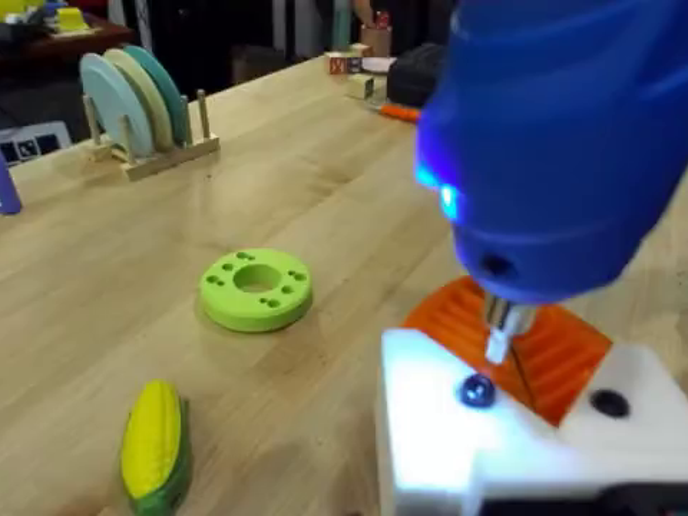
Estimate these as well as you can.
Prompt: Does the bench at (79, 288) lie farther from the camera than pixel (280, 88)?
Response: No.

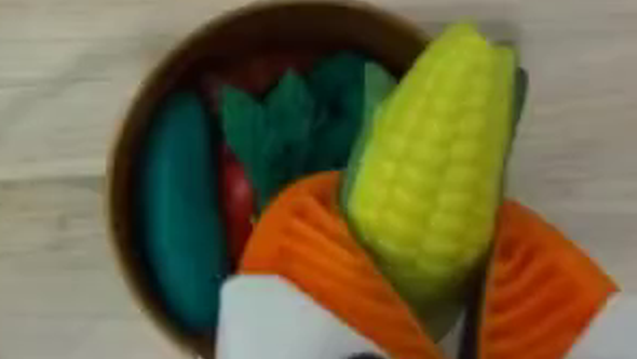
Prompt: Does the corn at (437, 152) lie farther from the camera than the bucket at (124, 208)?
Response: No.

